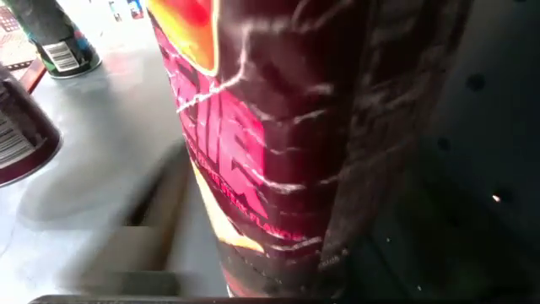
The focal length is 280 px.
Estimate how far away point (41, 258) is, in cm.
18.4
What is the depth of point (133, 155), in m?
0.25
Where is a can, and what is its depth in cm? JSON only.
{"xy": [68, 55], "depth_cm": 34.1}
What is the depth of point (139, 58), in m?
0.38
